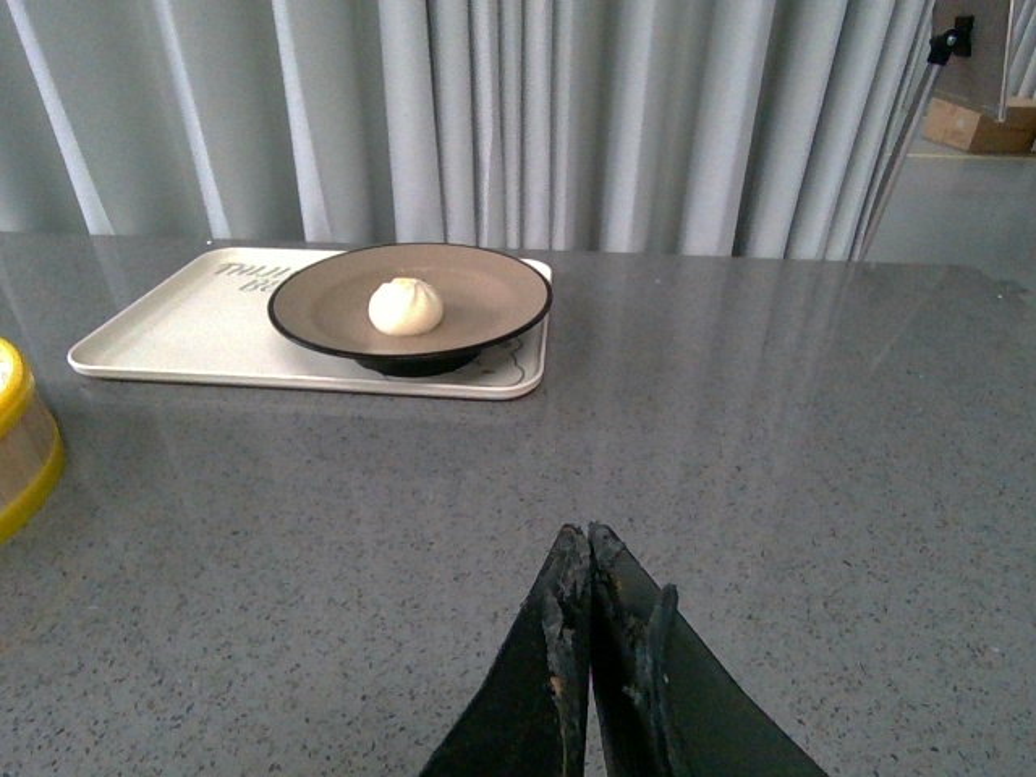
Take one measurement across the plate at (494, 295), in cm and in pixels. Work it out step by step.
Actual size ≈ 21.1 cm
Opposite edges: (269, 309), (547, 309)
Apparent size = 547 - 269 = 278 px
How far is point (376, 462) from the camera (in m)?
0.407
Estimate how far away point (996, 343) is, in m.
0.566
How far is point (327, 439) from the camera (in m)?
0.429
